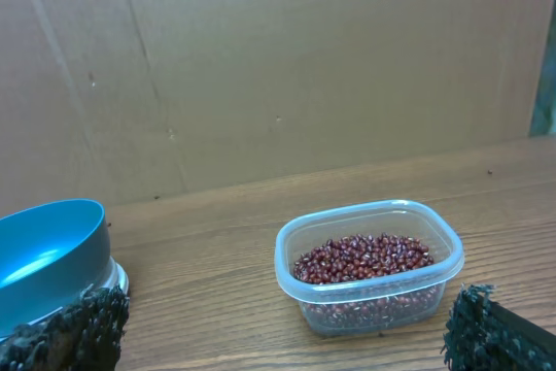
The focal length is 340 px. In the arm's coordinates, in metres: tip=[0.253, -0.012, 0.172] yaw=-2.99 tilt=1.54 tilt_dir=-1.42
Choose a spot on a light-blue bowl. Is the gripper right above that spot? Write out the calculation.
Light-blue bowl: pixel (37, 254)
Spot straight below the gripper: below the picture
Offset right in the picture ≈ -0.329 m
Offset up in the picture ≈ 0.249 m
Picture right, in the arm's axes = (cos(yaw), sin(yaw)) = (cos(-2.99), sin(-2.99)) = (-0.989, -0.151)
Picture up, in the arm's axes = (-sin(yaw), cos(yaw)) = (0.151, -0.989)
Move = offset right · picture right + offset up · picture up = -0.329 · (-0.989, -0.151) + 0.249 · (0.151, -0.989) = (0.363, -0.197) m
Target = tip + move = (0.253, -0.012) + (0.363, -0.197) = (0.616, -0.209) m
Length of the move = √(0.363² + (-0.197)²) = 0.413 m
Lined up (within 0.02 m)? 0.413 ≥ 0.02, so no
